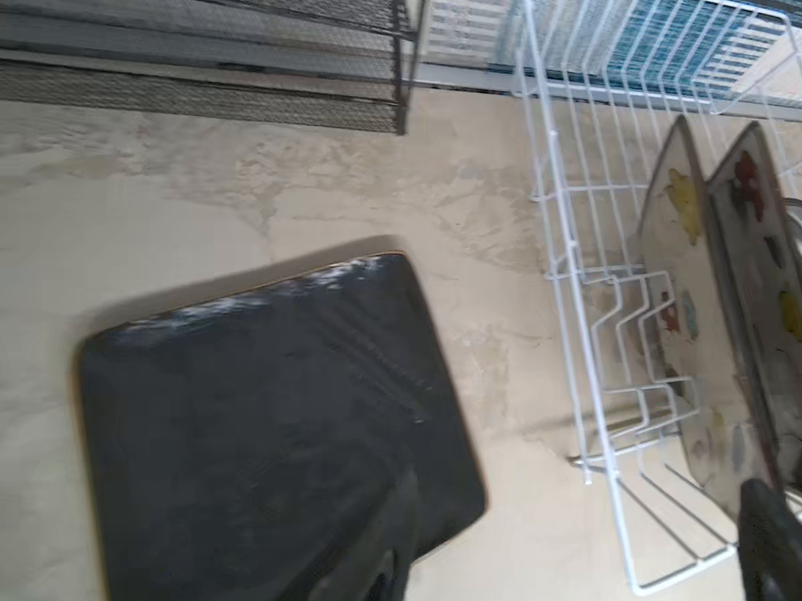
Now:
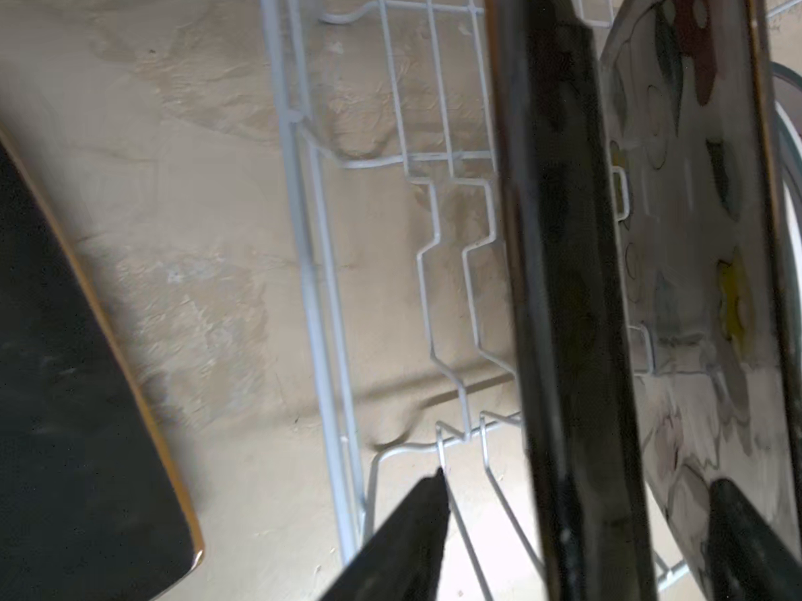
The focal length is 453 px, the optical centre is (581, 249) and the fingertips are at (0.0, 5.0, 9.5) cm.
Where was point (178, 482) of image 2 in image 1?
[477, 459]
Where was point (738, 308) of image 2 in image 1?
[793, 313]
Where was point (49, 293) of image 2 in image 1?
[423, 346]
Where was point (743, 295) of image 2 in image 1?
[794, 305]
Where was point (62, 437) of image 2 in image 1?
[429, 424]
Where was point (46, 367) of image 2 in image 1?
[420, 385]
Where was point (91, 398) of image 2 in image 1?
[439, 404]
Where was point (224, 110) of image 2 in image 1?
[487, 251]
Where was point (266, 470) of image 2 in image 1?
[511, 464]
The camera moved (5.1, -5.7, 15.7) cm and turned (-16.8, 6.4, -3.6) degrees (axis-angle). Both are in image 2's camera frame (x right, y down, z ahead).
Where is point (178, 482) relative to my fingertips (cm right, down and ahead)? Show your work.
Match in image 1: (477, 459)
Lens distortion: small
With the camera's turn undone = (477, 459) rotated by (16.8, -6.4, 3.6) degrees = (425, 309)
Disparity in x = 425 − 178 = 247 px
Pixels from centre = 425 − 581 = -156 px
Depth = (focal length × move right − pixels from centre × move ahead) / disparity = (453 × 5.1 − (-156) × 15.7) / 247 = (2310.3 − (-2449.2)) / 247 = 4759.5 / 247 = 19.3 cm
Right of the camera ≈ -17.2 cm
Down from the camera ≈ 9.4 cm
From the fingertips = (right, down, depth) − fingertips = (-17.2, 9.4, 19.3) − (0.0, 5.0, 9.5) = (-17.2, 4.4, 9.8) cm
Would the fingertips close on that exact spot? no
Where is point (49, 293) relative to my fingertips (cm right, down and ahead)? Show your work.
Match in image 1: (423, 346)
Lens distortion: small
With the camera's turn undone = (423, 346) rotated by (16.8, -6.4, 3.6) degrees = (365, 201)
Disparity in x = 365 − 49 = 316 px
Pixels from centre = 365 − 581 = -216 px
Depth = (focal length × move right − pixels from centre × move ahead) / disparity = (453 × 5.1 − (-216) × 15.7) / 316 = (2310.3 − (-3391.2)) / 316 = 5701.5 / 316 = 18.0 cm
Right of the camera = (x − centre x) × depth / focal length = (49 − 581) × 18.0 / 453 = -21.1 cm
Down from the camera = (y − centre y) × depth / focal length = (293 − 249) × 18.0 / 453 = 1.7 cm
From the fingertips = (right, down, depth) − fingertips = (-21.1, 1.7, 18.0) − (0.0, 5.0, 9.5) = (-21.1, -3.3, 8.5) cm
Would the fingertips close on that exact spot? no
